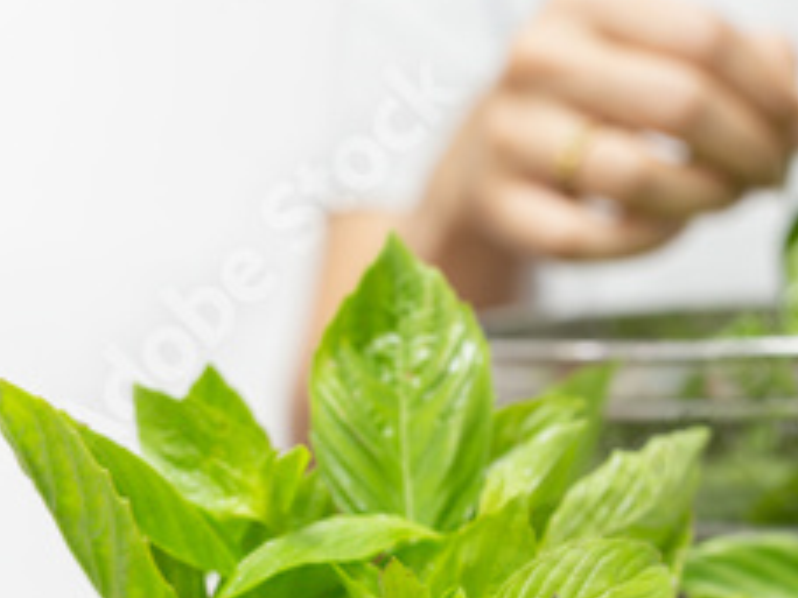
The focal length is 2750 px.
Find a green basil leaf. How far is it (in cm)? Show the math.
Pixel: (404, 396)
Opposite edges: (393, 239), (411, 519)
Size in pixels = sqrt((411 - 393)**2 + (519 - 239)**2) = 281 px
True size ~ 5.8 cm
Distance from the camera = focal length * true size / size in pixels = 2750 * 5.8 / 281 = 56.8 cm
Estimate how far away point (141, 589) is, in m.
0.53
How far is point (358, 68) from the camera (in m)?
1.36
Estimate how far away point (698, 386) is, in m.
0.72
